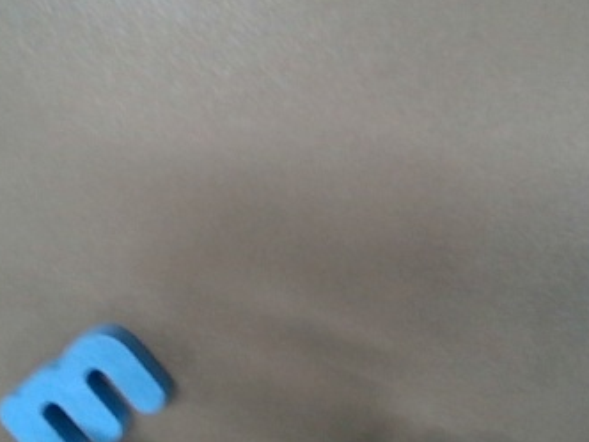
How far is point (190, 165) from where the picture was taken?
160 millimetres.
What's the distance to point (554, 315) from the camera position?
163 millimetres.
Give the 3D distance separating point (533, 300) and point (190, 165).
roughly 87 millimetres
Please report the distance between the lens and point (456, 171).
Somewhere near 159 millimetres.
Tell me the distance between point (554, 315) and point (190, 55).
It's about 104 millimetres.
